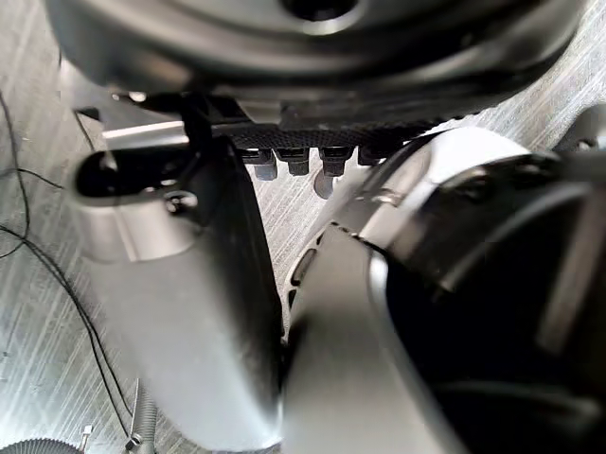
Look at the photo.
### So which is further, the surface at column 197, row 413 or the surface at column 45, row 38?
the surface at column 45, row 38

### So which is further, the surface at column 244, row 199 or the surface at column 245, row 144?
the surface at column 245, row 144

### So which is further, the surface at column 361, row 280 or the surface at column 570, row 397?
the surface at column 361, row 280

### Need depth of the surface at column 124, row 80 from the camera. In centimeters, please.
about 4.4 cm

